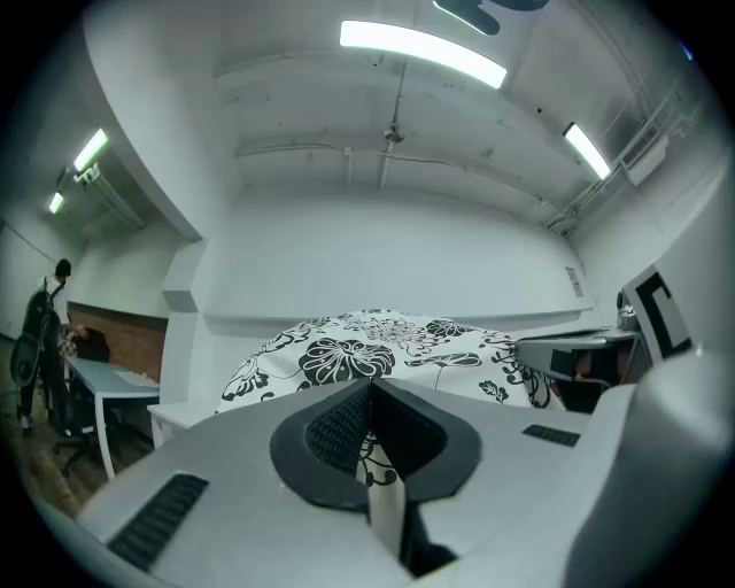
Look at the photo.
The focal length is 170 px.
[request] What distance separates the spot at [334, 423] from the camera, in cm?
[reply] Roughly 7 centimetres.
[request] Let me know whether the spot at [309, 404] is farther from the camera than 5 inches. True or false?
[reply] False.
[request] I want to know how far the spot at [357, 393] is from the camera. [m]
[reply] Roughly 0.09 metres.
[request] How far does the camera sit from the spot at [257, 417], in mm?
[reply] Roughly 57 millimetres.
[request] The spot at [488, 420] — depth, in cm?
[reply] Roughly 5 centimetres.
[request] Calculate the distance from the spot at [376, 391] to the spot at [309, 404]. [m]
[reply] Roughly 0.04 metres.
